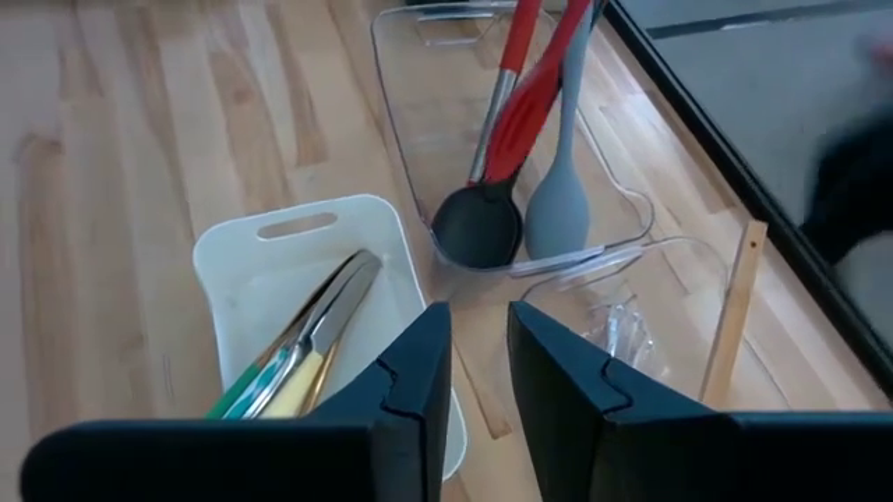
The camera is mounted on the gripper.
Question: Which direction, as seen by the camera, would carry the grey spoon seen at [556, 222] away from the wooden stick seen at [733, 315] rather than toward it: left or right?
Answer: left

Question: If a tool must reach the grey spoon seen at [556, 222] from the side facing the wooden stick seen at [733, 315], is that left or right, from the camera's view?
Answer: right

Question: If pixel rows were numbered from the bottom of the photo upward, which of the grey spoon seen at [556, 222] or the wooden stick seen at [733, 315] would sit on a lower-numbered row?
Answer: the wooden stick

